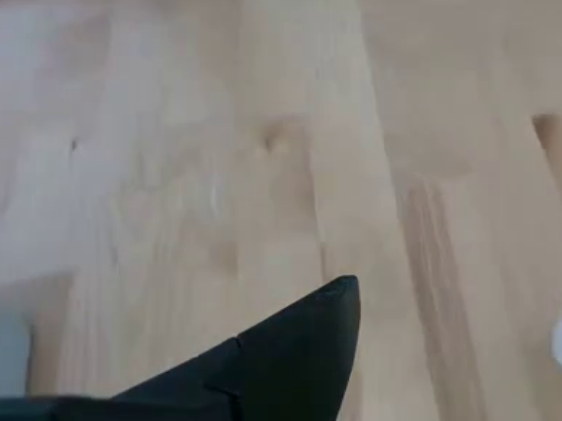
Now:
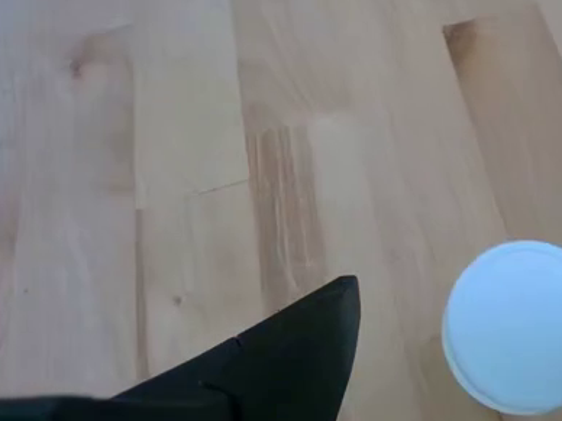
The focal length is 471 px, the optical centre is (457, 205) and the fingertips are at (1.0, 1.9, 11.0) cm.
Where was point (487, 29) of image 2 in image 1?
out of view
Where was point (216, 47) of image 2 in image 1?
[367, 127]
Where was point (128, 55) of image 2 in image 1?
[305, 133]
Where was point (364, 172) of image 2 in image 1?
[482, 221]
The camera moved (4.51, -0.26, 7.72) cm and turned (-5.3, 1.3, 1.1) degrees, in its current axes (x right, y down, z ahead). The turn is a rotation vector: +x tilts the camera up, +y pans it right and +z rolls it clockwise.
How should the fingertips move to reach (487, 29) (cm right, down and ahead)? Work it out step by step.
Match in image 1: out of view, so can't triangulate
Depth by eye ≈ 20.8 cm
Right of the camera = (x - centre x) * depth / focal length = (487 - 457) * 20.8 / 471 = 1.3 cm
Down from the camera = (y - centre y) * depth / focal length = (29 - 205) * 20.8 / 471 = -7.8 cm
From the fingertips = (right, down, depth) - fingertips = (1.3, -7.8, 20.8) - (1.0, 1.9, 11.0) = (0.3, -9.7, 9.8) cm
Between the fingers? no
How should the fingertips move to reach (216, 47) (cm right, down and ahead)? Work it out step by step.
Match in image 1: (367, 127)
Lens distortion: small
Corrected for the turn = (367, 127) rotated by (5.3, -1.3, -1.1) degrees = (352, 83)
Disparity in x = 352 - 216 = 136 px
Pixels from centre = 352 - 457 = -105 px
Depth = (focal length * move right - pixels from centre * move ahead) / disparity = (471 * 4.51 - (-105) * 7.72) / 136 = (2124.21 - (-810.6)) / 136 = 2934.81 / 136 = 21.6 cm
Right of the camera = (x - centre x) * depth / focal length = (216 - 457) * 21.6 / 471 = -11.1 cm
Down from the camera = (y - centre y) * depth / focal length = (47 - 205) * 21.6 / 471 = -7.2 cm
From the fingertips = (right, down, depth) - fingertips = (-11.1, -7.2, 21.6) - (1.0, 1.9, 11.0) = (-12.1, -9.1, 10.6) cm
Between the fingers? no
